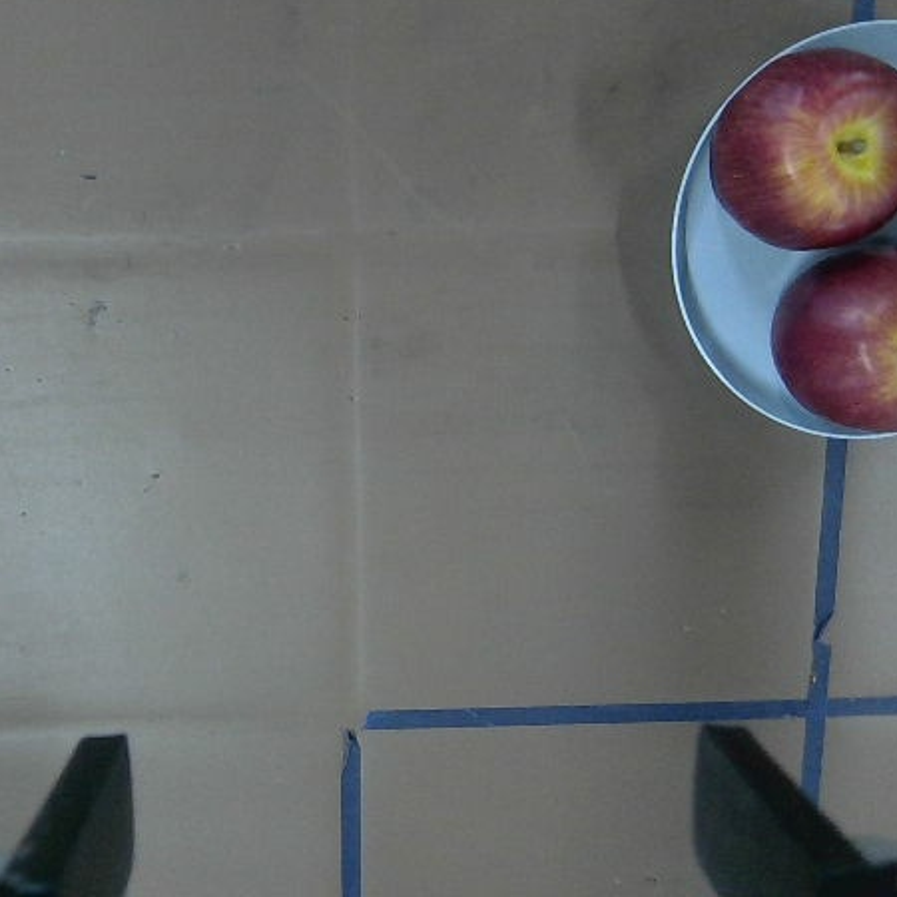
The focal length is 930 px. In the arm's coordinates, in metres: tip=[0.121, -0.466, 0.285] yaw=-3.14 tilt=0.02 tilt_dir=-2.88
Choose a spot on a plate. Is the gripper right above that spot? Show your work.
Plate: at (716, 290)
Going straight down, the gripper lands at: (359, 483)
Offset right in the picture ≈ 0.165 m
Offset up in the picture ≈ 0.088 m
Picture right, in the arm's axes = (cos(yaw), sin(yaw)) = (cos(-3.14), sin(-3.14)) = (-1.000, -0.002)
Picture up, in the arm's axes = (-sin(yaw), cos(yaw)) = (0.002, -1.000)
Move = offset right × picture right + offset up × picture up = 0.165 × (-1.000, -0.002) + 0.088 × (0.002, -1.000) = (-0.165, -0.088) m
New position = tip + move = (0.121, -0.466) + (-0.165, -0.088) = (-0.044, -0.554) m
Distance to move = √((-0.165)² + (-0.088)²) = 0.187 m
Lined up (within 0.02 m)? 0.187 ≥ 0.02, so no
